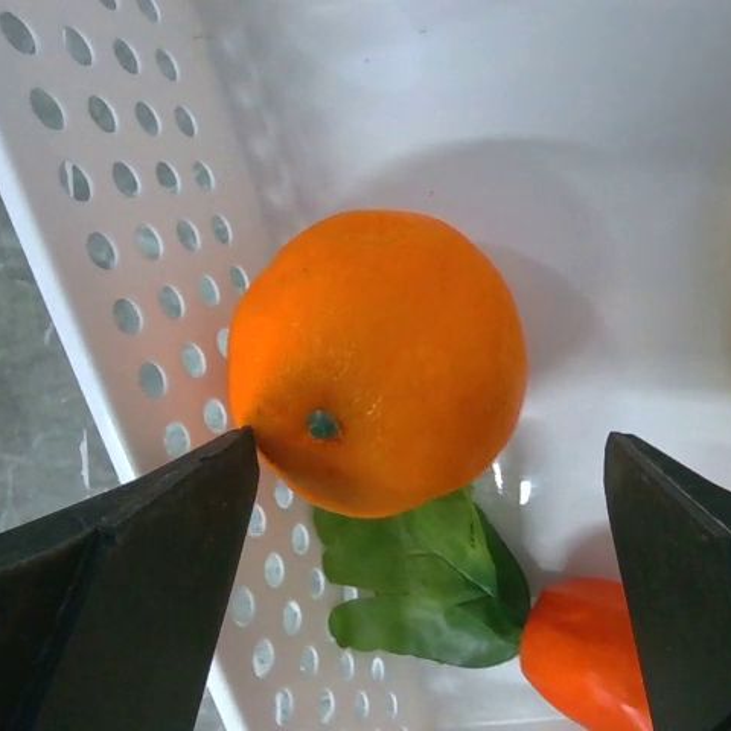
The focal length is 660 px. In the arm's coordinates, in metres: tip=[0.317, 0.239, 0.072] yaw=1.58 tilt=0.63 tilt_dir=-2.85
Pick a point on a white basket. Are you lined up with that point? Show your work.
White basket: at (568, 122)
Where the gripper would land if lowered vertically: (432, 445)
Error right in the image: about 0.025 m
Error up in the image: about 0.074 m
Image right, in the arm's axes = (cos(yaw), sin(yaw)) = (cos(1.58), sin(1.58)) = (-0.009, 1.000)
Image up, in the arm's axes = (-sin(yaw), cos(yaw)) = (-1.000, -0.009)
Move = error right * image right + error up * image up = 0.025 * (-0.009, 1.000) + 0.074 * (-1.000, -0.009) = (-0.074, 0.024) m
New position = tip + move = (0.317, 0.239) + (-0.074, 0.024) = (0.243, 0.263) m
Length of the move = sqrt((-0.074)^2 + 0.024^2) = 0.078 m
Lined up (within 0.02 m)? 0.078 >= 0.02, so no
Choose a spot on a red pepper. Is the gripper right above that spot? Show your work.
Red pepper: at (577, 658)
Where the gripper would land if lowered vertically: (432, 445)
Error right in the image: about 0.034 m
Error up in the image: about -0.068 m
Image right, in the arm's axes = (cos(yaw), sin(yaw)) = (cos(1.58), sin(1.58)) = (-0.009, 1.000)
Image up, in the arm's axes = (-sin(yaw), cos(yaw)) = (-1.000, -0.009)
Move = error right * image right + error up * image up = 0.034 * (-0.009, 1.000) + (-0.068) * (-1.000, -0.009) = (0.068, 0.035) m
New position = tip + move = (0.317, 0.239) + (0.068, 0.035) = (0.385, 0.274) m
Length of the move = sqrt(0.068^2 + 0.035^2) = 0.076 m
Lined up (within 0.02 m)? 0.076 >= 0.02, so no
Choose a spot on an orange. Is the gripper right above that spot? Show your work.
Orange: at (376, 354)
Where the gripper would land if lowered vertically: (432, 445)
Error right in the image: about -0.009 m
Error up in the image: about 0.023 m
Image right, in the arm's axes = (cos(yaw), sin(yaw)) = (cos(1.58), sin(1.58)) = (-0.009, 1.000)
Image up, in the arm's axes = (-sin(yaw), cos(yaw)) = (-1.000, -0.009)
Move = error right * image right + error up * image up = -0.009 * (-0.009, 1.000) + 0.023 * (-1.000, -0.009) = (-0.023, -0.009) m
New position = tip + move = (0.317, 0.239) + (-0.023, -0.009) = (0.294, 0.230) m
Length of the move = sqrt((-0.023)^2 + (-0.009)^2) = 0.025 m
Lined up (within 0.02 m)? 0.025 >= 0.02, so no
